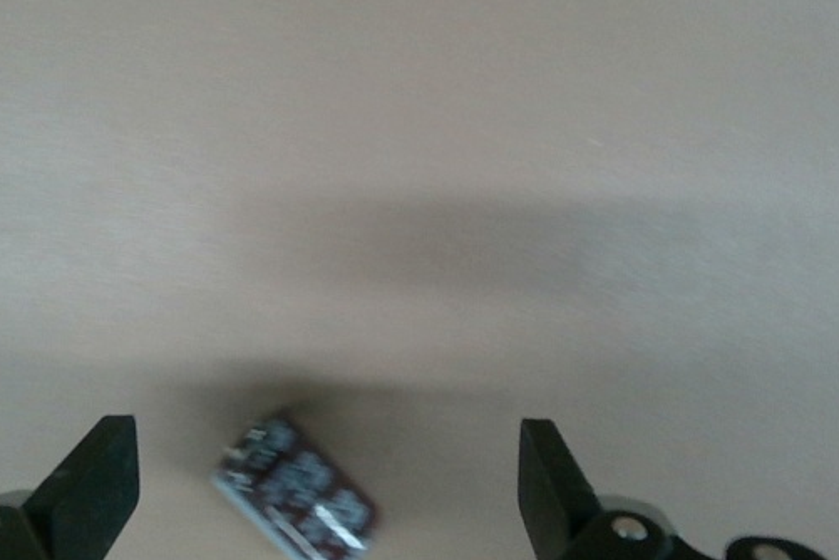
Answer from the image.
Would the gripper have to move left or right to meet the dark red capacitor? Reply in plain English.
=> From what I can see, left.
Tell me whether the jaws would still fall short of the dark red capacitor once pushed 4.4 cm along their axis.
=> nope
